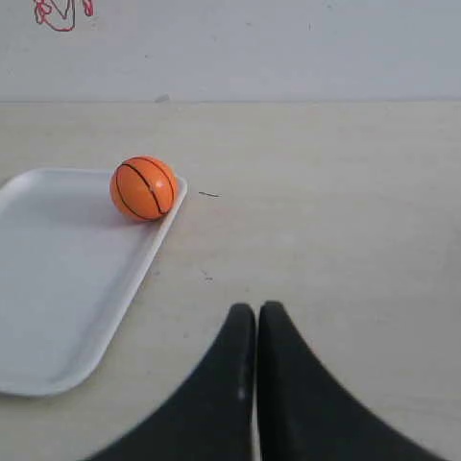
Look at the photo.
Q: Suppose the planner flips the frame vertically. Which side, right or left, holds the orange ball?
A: left
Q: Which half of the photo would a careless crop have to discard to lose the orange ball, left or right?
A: left
